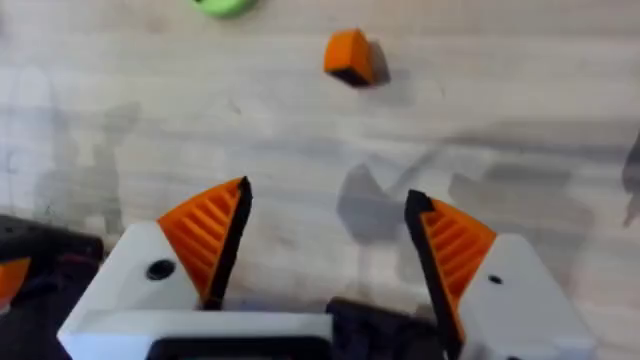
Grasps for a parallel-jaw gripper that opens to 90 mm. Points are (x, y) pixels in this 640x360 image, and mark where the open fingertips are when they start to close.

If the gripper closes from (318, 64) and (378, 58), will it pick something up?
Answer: Yes

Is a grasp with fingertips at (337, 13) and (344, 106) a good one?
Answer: Yes

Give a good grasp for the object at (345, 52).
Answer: [[310, 60], [389, 51]]

